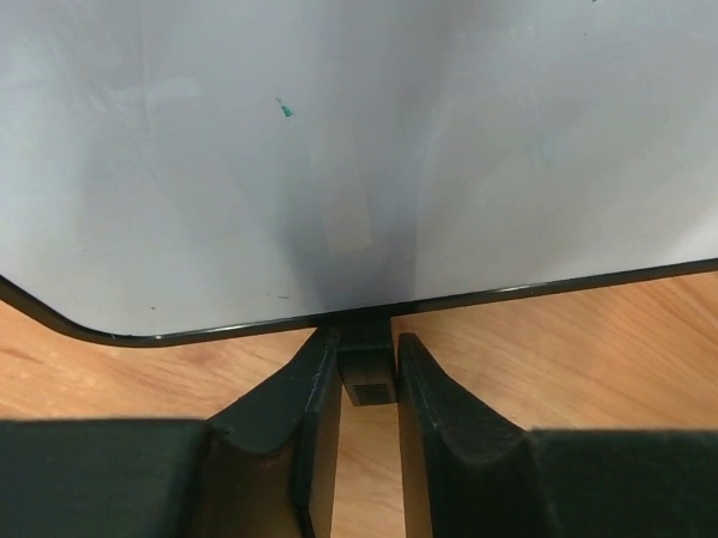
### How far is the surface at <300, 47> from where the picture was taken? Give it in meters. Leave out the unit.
0.070

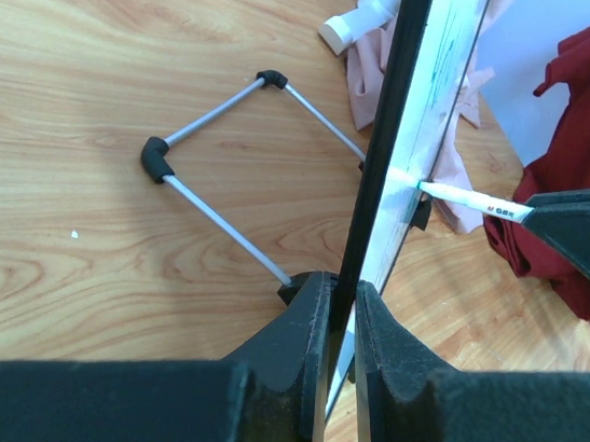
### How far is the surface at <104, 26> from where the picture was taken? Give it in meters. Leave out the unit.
0.270

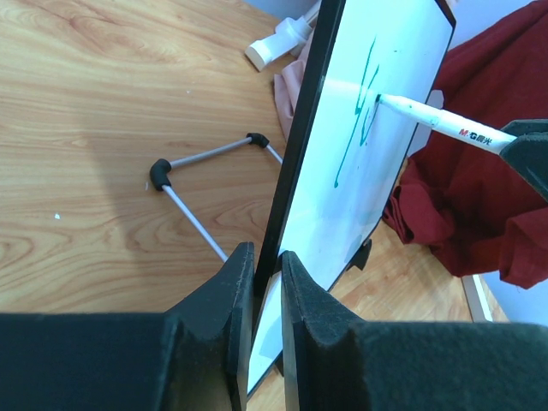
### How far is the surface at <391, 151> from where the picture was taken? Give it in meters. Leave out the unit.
0.265

